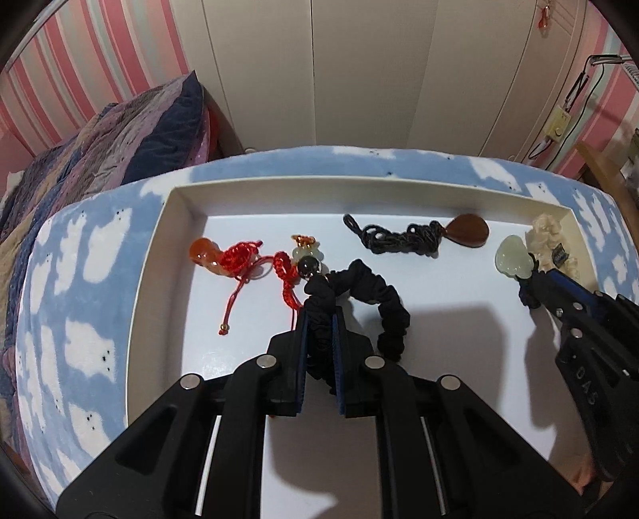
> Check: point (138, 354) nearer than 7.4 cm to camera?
No.
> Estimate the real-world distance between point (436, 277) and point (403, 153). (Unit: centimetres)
11.1 cm.
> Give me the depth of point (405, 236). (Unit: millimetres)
142 mm.
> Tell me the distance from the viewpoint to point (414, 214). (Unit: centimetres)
15.8 cm.
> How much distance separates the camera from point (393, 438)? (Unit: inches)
1.7 in.
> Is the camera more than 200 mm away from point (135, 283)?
No.
